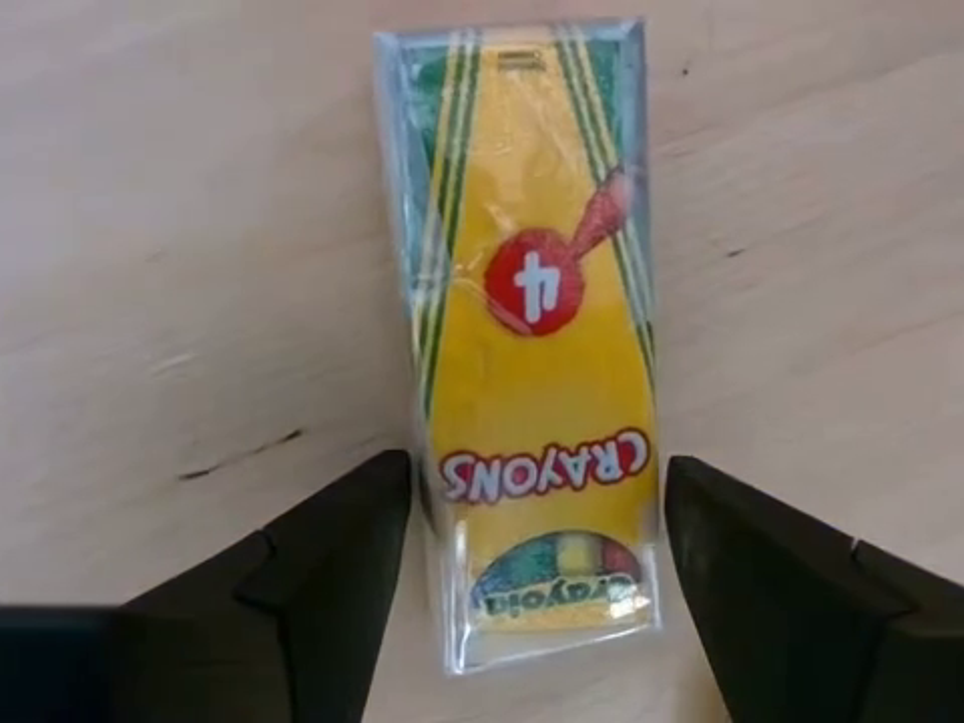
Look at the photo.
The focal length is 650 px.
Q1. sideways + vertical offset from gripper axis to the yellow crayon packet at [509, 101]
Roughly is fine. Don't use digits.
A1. Left: five millimetres and up: fifty-nine millimetres.

